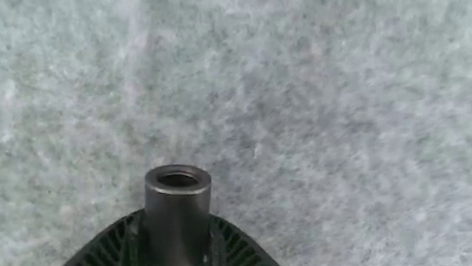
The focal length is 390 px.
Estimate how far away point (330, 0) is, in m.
0.128
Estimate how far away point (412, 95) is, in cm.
13.4
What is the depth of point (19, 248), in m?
0.126
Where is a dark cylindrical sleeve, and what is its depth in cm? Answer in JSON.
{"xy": [177, 208], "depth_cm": 10.8}
